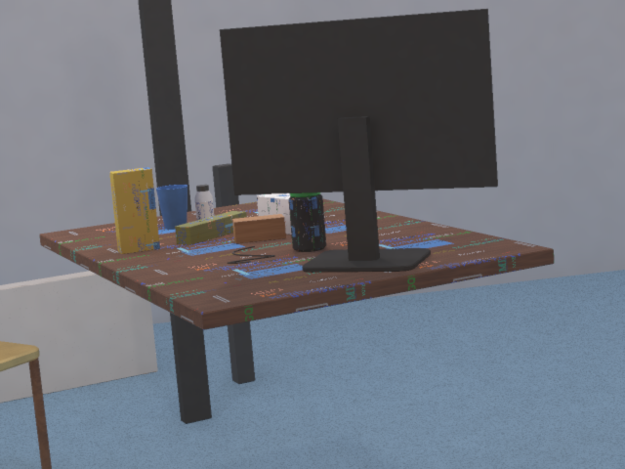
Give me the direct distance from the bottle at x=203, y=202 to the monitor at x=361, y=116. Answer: 0.76 m
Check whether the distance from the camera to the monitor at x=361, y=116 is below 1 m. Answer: No
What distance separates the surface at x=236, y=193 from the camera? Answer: 2.55 m
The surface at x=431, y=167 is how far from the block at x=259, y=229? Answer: 0.53 m
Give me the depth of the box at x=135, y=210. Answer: 2.79 m
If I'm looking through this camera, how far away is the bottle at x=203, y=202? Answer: 3.09 m
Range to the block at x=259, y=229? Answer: 2.81 m
